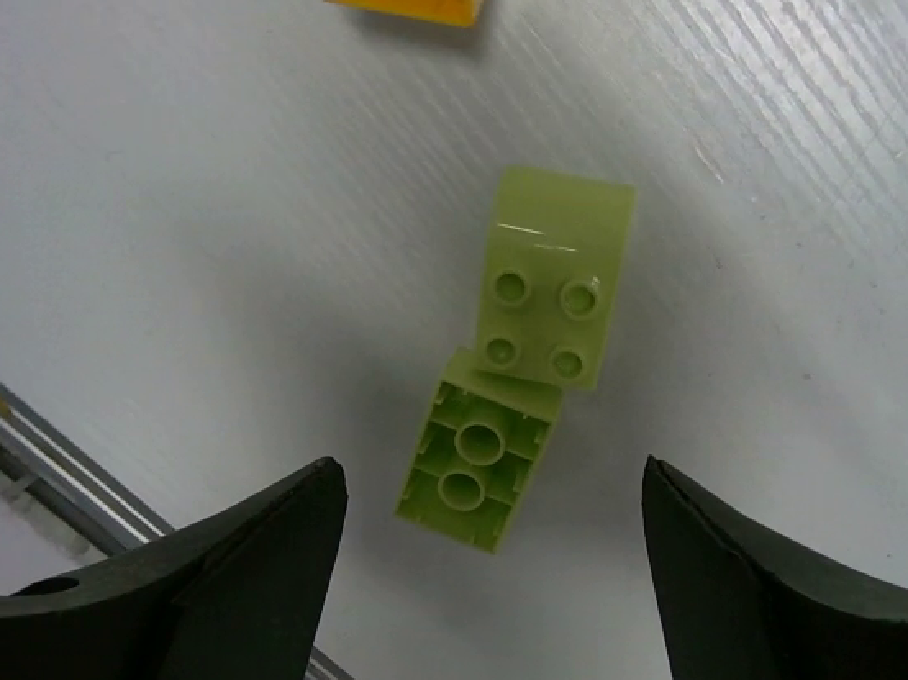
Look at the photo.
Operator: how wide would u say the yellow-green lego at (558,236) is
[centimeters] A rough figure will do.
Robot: 3
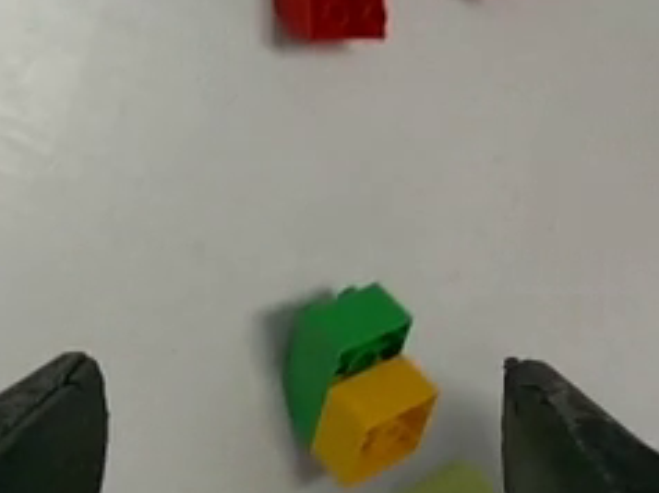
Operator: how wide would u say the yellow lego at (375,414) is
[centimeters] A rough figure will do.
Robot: 4
